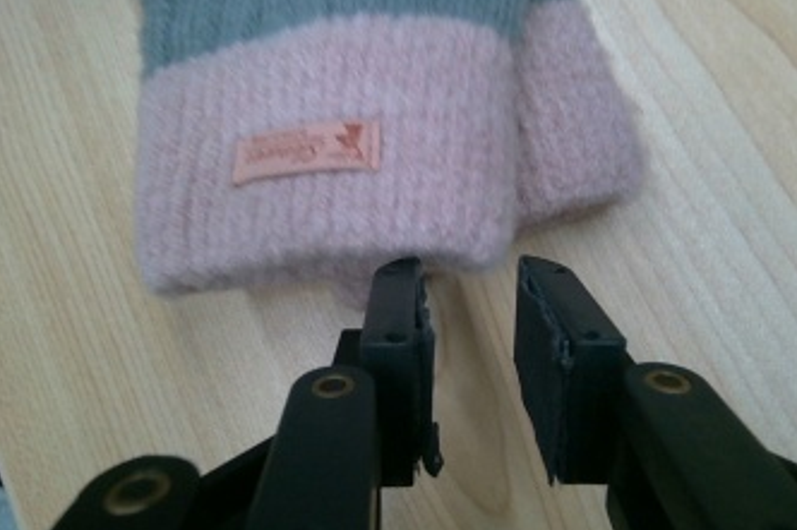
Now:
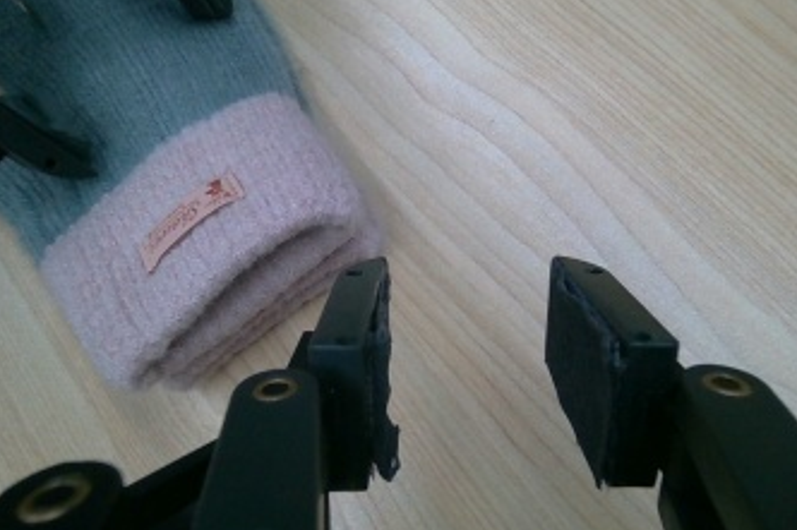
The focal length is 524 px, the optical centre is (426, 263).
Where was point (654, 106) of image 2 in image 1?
out of view
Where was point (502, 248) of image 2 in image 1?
[772, 211]
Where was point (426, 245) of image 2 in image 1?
[675, 184]
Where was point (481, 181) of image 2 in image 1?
[767, 117]
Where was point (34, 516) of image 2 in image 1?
on the gripper
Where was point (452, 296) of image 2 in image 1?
[693, 254]
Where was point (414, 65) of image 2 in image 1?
out of view
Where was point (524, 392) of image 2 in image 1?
[751, 391]
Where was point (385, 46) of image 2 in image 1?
out of view
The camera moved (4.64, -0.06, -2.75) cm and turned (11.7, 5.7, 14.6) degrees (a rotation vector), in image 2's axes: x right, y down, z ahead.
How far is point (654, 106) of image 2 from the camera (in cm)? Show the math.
Same point in image 1: out of view, so can't triangulate
Estimated depth ≈ 17.9 cm
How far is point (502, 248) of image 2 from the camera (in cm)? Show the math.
Same point in image 1: (772, 211)
Lens distortion: small
Corrected for the turn = (772, 211) rotated by (-11.7, -5.7, -14.6) degrees = (688, 244)
Disparity in x = 688 - 502 = 186 px
Pixels from centre = 688 - 426 = 262 px
Depth = (focal length * move right - pixels from centre * move ahead) / disparity = (524 * 4.64 - 262 * (-2.75)) / 186 = (2431.36 - (-720.5)) / 186 = 3151.86 / 186 = 16.9 cm
